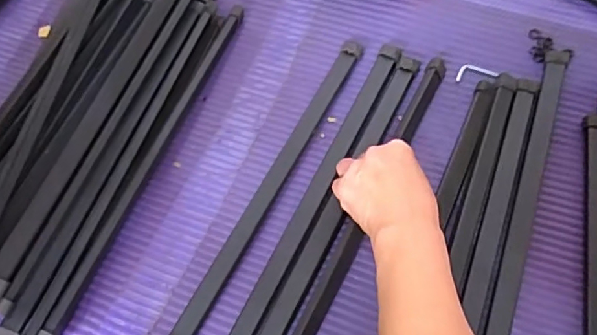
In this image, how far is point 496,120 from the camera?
57.6 cm

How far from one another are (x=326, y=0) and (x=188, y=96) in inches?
8.67

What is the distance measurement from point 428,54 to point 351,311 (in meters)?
0.334

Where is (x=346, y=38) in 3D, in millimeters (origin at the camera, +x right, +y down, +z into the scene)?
(55, -155, 646)

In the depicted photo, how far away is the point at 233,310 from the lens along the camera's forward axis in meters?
0.474

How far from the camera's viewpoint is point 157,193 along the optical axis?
0.543m

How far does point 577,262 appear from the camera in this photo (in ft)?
1.666

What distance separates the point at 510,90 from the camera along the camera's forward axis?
23.41 inches

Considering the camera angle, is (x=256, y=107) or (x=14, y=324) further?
(x=256, y=107)

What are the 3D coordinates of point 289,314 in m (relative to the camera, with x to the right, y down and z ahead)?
(-0.009, 0.140, 0.468)

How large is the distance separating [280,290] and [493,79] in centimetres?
34.4

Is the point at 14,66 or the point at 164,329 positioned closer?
the point at 164,329

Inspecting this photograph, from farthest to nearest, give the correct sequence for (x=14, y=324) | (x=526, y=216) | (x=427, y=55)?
(x=427, y=55)
(x=526, y=216)
(x=14, y=324)

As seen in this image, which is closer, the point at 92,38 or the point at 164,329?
the point at 164,329

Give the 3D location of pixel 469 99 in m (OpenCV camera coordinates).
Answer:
(0.191, -0.075, 0.608)

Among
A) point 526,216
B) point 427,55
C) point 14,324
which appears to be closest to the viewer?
point 14,324

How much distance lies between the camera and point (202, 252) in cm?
50.7

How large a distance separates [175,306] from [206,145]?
7.60 inches

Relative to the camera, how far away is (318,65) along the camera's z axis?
0.632 metres

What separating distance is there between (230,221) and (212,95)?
171mm

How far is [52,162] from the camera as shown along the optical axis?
503 mm

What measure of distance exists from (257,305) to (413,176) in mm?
184

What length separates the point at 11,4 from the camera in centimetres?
68.5
